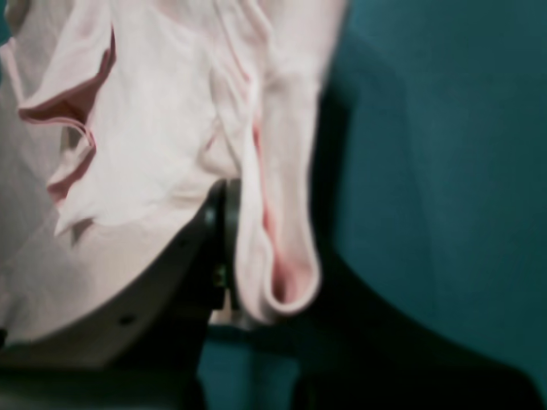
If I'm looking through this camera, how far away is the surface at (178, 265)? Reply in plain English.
I'd estimate 0.072 m.
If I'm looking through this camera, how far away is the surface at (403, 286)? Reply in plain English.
I'd estimate 0.120 m.
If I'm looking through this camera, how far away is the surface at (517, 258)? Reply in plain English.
I'd estimate 0.101 m.
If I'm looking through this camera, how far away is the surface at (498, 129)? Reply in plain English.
I'd estimate 0.102 m.
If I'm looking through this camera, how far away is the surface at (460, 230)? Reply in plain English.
I'd estimate 0.109 m.
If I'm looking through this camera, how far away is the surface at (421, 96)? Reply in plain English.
I'd estimate 0.113 m.
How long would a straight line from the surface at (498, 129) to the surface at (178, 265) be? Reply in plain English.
About 0.104 m.
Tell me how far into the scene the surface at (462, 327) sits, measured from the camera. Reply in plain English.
It's 0.110 m away.
